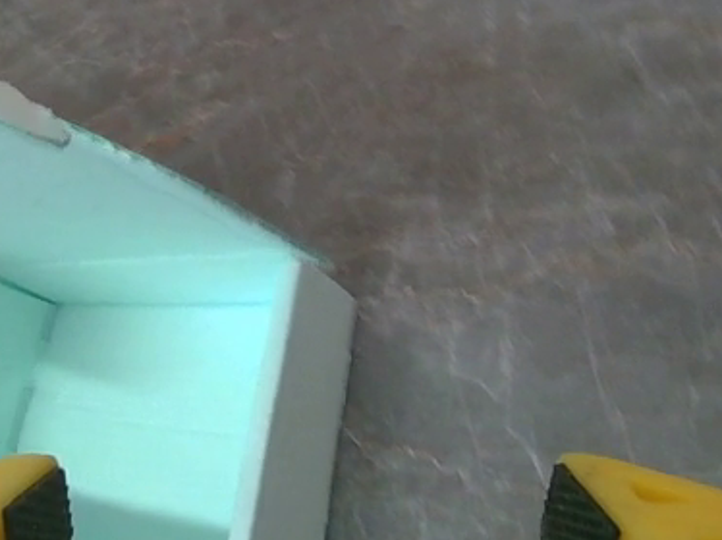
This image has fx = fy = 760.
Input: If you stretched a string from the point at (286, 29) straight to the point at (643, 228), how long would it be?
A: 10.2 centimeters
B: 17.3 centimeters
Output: B
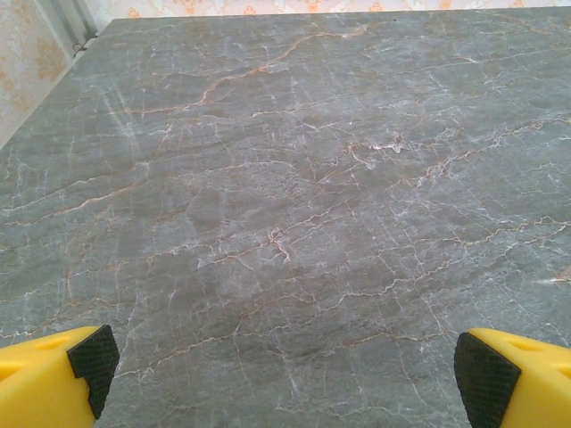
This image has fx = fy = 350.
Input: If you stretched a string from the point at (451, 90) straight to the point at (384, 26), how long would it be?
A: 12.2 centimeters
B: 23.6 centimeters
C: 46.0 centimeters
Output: A
